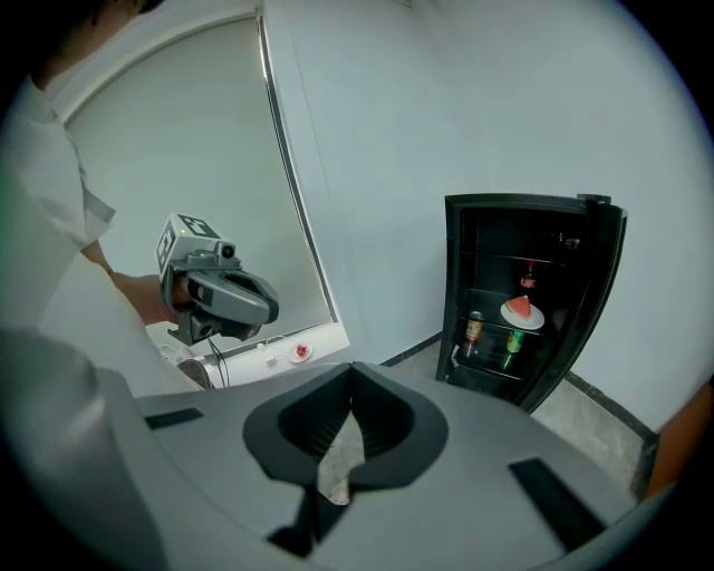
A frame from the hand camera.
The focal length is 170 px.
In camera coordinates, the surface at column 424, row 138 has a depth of 28 inches.
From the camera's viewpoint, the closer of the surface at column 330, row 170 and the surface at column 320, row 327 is the surface at column 330, row 170.
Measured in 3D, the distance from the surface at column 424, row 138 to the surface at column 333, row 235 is 29 inches.
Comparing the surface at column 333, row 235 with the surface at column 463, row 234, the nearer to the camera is the surface at column 463, row 234.
